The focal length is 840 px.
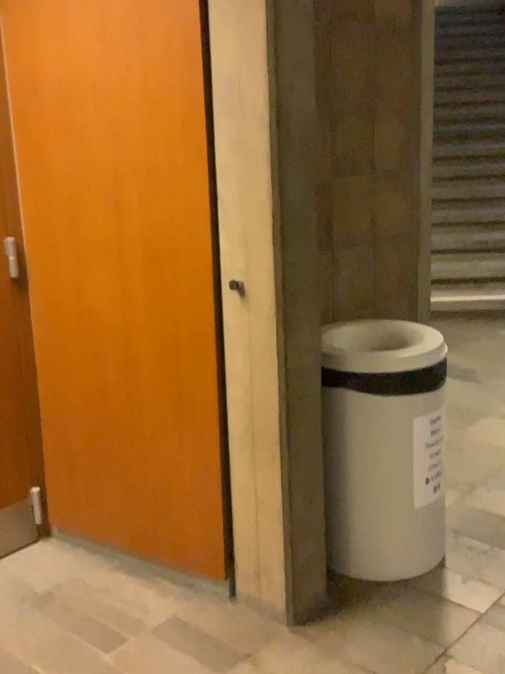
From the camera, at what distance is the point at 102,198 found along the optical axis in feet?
8.24

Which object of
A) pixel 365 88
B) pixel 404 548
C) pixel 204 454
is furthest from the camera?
pixel 365 88

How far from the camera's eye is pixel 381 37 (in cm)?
294

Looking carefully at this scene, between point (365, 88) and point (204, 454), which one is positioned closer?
point (204, 454)

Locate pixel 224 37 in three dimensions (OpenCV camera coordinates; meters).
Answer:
(-0.07, -0.79, 2.17)

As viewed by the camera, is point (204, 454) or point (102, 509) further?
point (102, 509)

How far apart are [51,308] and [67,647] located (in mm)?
1020

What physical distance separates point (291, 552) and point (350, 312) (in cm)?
101

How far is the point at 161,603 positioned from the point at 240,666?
38cm

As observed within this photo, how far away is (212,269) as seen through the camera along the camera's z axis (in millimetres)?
2361

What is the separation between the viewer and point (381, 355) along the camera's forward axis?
2544 millimetres

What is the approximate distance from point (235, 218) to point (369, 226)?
38.1 inches

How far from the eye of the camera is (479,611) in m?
2.51

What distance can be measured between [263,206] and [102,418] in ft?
3.16

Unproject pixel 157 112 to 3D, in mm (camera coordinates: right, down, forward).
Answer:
(-267, -631, 2326)

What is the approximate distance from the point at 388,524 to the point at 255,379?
69cm

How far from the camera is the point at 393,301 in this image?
10.7ft

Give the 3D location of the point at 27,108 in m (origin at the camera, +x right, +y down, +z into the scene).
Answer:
(-0.71, -0.72, 2.60)

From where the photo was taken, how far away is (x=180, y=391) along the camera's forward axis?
2522 mm

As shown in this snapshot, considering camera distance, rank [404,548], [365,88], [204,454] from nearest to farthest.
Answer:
[204,454], [404,548], [365,88]

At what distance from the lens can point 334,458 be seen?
100 inches

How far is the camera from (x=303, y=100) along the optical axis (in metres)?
2.17

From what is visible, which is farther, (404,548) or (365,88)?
(365,88)
